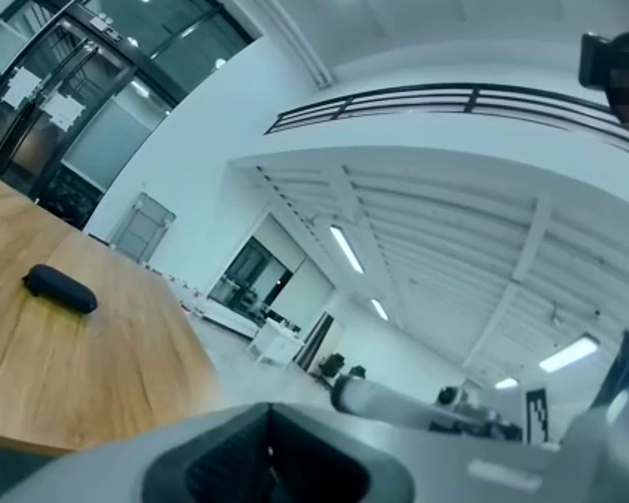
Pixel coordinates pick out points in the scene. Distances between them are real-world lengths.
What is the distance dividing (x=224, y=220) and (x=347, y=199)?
6.474 feet

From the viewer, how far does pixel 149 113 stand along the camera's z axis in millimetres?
2518

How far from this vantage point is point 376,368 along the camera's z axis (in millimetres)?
4814

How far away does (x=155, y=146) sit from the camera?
2.472 meters

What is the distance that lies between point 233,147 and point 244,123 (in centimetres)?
42.1

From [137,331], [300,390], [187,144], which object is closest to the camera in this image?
[137,331]

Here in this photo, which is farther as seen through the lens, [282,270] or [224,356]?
[282,270]

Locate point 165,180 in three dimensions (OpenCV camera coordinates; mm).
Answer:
(-1997, -1082, 2650)

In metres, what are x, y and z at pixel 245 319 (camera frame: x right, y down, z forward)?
(-1.384, 1.385, 4.232)

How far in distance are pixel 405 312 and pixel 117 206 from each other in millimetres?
5201

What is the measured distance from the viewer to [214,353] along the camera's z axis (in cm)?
276.1

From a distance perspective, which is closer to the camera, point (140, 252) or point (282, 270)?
point (140, 252)

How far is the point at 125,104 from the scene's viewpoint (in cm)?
225.2

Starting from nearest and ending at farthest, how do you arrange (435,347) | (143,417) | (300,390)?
(143,417) < (300,390) < (435,347)

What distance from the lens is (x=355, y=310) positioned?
590.3cm

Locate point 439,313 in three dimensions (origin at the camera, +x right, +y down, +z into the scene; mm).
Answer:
(2046, 921, 3406)

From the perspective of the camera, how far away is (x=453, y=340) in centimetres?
371.8

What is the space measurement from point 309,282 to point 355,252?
2439 millimetres

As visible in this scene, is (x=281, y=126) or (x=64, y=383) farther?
(x=281, y=126)

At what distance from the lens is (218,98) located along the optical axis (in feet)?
9.455

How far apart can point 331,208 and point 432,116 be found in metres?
1.909

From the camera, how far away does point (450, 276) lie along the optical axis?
8.531 ft

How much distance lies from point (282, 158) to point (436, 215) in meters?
1.679
